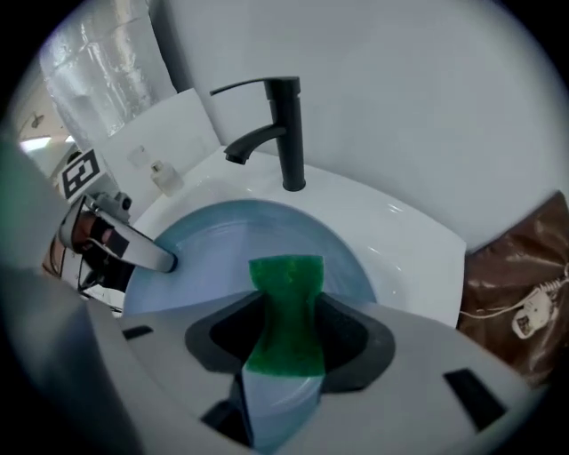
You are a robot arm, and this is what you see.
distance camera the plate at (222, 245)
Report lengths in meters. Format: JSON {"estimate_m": 0.143}
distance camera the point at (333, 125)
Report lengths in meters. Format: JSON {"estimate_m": 0.203}
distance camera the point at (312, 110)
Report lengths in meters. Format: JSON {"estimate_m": 0.202}
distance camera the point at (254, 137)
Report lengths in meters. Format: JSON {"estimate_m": 0.140}
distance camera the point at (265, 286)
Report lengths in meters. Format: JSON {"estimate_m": 0.096}
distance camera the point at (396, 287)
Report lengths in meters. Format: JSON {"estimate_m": 0.151}
